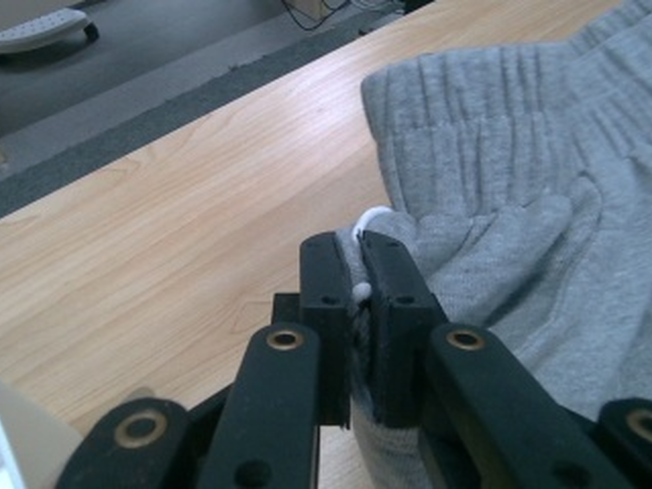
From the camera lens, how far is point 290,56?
4.797 feet

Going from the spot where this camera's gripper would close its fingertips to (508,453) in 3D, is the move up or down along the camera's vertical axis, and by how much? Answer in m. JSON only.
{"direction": "down", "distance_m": 0.016}

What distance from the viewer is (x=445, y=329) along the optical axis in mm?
77

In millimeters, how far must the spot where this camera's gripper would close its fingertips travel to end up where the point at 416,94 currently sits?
94

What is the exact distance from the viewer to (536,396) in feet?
0.197

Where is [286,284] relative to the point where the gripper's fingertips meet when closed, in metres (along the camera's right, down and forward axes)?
(-0.028, 0.017, 0.153)

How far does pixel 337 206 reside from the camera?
0.985 feet

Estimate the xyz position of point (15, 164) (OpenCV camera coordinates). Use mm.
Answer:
(-911, -236, 1243)

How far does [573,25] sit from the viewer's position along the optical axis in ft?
1.340

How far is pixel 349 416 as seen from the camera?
8.6cm

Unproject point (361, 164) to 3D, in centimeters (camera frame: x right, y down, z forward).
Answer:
(2.5, -5.8, 32.2)

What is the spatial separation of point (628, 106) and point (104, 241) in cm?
30.3

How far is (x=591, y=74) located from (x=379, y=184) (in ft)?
0.460

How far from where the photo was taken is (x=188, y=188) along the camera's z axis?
0.319 metres

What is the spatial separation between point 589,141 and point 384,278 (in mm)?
151

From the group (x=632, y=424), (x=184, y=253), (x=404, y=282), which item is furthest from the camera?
(x=184, y=253)

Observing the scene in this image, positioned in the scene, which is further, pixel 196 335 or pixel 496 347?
pixel 196 335

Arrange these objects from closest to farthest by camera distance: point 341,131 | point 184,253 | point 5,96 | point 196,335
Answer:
point 196,335 < point 184,253 < point 341,131 < point 5,96

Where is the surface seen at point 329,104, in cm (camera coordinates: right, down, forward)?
(0.2, -11.5, 36.5)

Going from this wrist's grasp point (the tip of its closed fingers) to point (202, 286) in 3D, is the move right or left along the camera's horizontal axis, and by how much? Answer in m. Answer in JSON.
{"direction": "left", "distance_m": 0.080}

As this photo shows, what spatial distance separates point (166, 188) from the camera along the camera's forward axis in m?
0.321

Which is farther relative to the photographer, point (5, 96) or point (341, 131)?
point (5, 96)

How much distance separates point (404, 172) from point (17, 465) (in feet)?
0.530

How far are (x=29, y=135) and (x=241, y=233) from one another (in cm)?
137.4

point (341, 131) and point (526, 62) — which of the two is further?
point (341, 131)

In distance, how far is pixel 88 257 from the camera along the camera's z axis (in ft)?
0.942

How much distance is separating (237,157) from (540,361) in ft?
0.866
